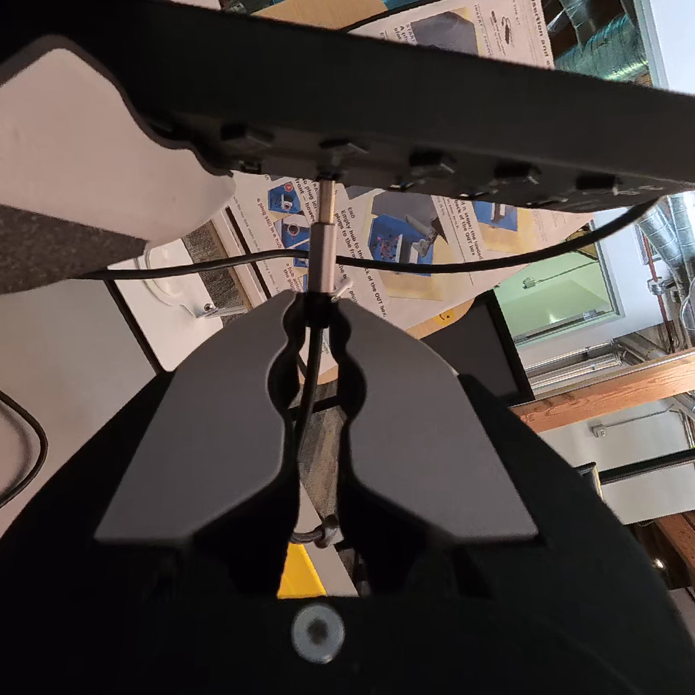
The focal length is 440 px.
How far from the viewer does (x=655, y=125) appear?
0.10 meters

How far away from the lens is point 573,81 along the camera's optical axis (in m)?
0.10

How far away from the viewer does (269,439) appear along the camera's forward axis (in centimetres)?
8.0

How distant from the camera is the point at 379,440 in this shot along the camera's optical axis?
3.21 inches

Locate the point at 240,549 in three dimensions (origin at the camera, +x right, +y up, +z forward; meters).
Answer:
(-0.017, -0.031, 0.070)

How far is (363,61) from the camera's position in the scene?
0.09 meters

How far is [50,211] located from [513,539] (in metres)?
0.09

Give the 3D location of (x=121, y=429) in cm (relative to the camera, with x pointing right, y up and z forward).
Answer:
(-4.2, -1.5, 8.1)

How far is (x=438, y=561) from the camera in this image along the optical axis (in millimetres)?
64

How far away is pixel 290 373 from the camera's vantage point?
107mm

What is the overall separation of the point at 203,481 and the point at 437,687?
0.141 ft

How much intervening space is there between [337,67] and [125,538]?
0.310 ft

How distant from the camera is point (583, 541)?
67 mm

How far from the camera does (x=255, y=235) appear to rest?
0.41m

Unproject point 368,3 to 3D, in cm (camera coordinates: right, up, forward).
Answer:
(1.8, 31.9, 39.3)

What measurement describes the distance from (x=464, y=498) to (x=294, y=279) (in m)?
0.37

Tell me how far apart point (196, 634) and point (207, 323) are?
21.87 inches

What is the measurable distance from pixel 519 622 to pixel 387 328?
2.75 inches
